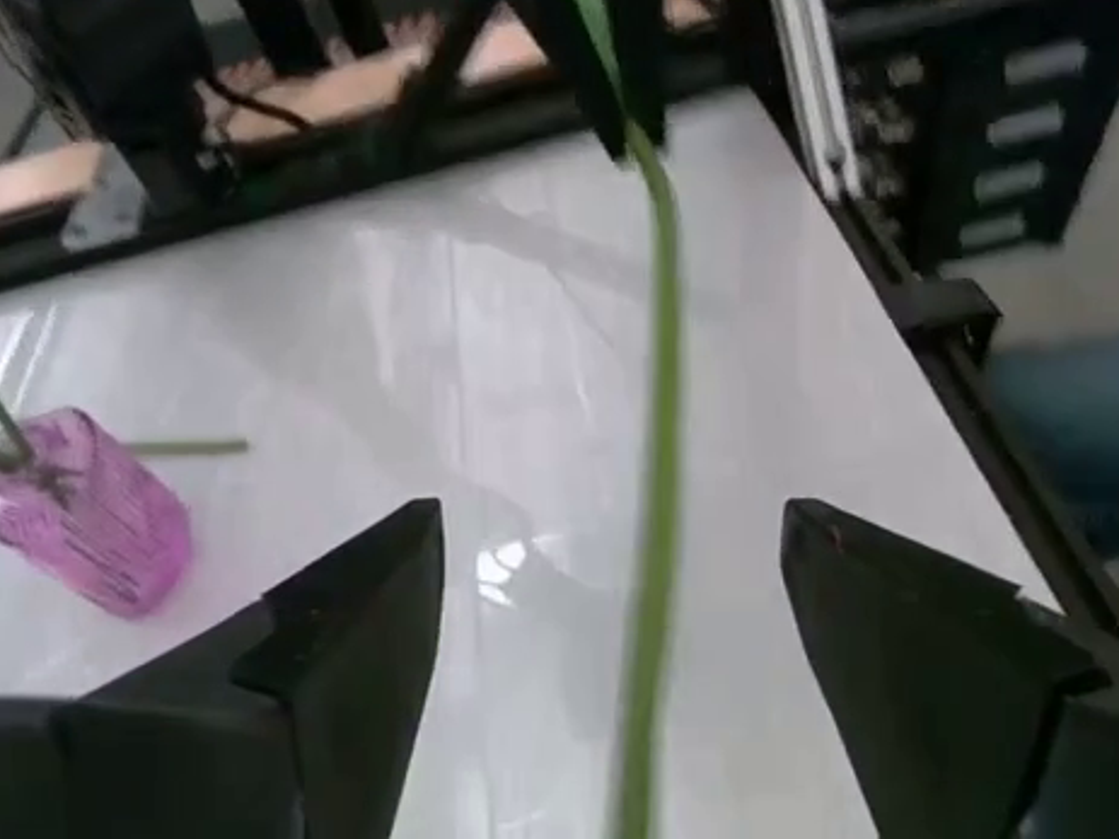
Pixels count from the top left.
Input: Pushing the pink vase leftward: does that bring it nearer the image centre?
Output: no
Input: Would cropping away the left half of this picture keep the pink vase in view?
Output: no
